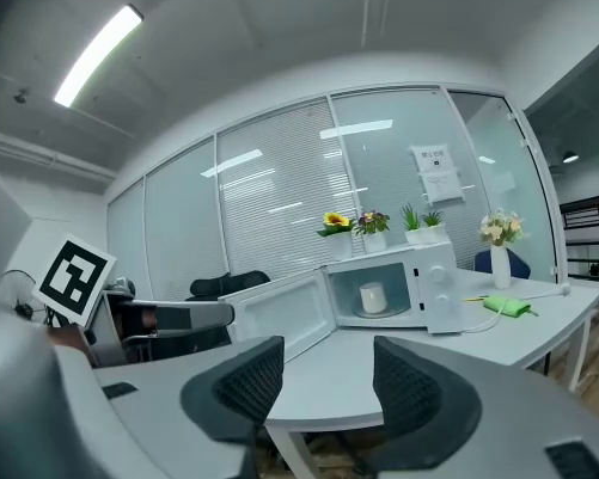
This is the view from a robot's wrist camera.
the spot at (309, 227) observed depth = 1318 mm.
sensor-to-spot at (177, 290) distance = 1602 mm.
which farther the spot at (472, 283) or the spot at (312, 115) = The spot at (312, 115).
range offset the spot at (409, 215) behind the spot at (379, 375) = 428 mm.
